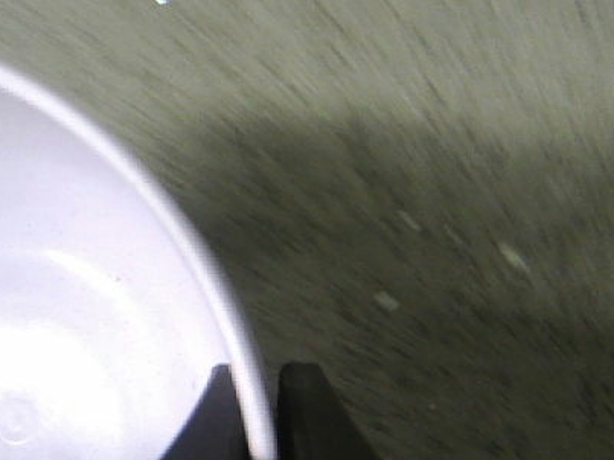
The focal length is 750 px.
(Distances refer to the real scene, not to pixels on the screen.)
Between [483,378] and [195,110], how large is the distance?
12.7 centimetres

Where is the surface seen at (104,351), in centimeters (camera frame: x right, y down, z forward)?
(-4.3, 2.6, 15.9)

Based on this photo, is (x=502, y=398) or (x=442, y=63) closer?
(x=502, y=398)

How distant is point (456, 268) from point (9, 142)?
0.136 metres

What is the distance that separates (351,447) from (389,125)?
16.4 centimetres

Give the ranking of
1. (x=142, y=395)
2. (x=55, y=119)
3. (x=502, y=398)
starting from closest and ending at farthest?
(x=55, y=119), (x=142, y=395), (x=502, y=398)

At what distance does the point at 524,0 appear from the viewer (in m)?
0.245

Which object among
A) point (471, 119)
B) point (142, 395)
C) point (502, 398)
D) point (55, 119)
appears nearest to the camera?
point (55, 119)

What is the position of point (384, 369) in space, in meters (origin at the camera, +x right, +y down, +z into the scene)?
(0.023, 0.041, 0.225)

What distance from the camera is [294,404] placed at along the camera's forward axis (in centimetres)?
10.1

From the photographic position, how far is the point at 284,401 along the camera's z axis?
102 mm

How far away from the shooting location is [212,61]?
0.260m

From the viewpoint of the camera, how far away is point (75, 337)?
0.160m

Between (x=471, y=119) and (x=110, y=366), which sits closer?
(x=110, y=366)

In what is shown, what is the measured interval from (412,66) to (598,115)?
58 mm

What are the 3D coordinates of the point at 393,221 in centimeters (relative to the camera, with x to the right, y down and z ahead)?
(2.7, -0.3, 23.5)

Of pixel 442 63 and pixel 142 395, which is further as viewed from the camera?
pixel 442 63

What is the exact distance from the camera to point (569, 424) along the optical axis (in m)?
0.213

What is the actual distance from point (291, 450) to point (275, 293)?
14.4 centimetres

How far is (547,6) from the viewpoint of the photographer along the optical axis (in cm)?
24.3

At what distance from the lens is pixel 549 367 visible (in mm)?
217

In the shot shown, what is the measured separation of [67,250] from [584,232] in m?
0.147

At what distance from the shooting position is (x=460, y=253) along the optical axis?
0.752 ft
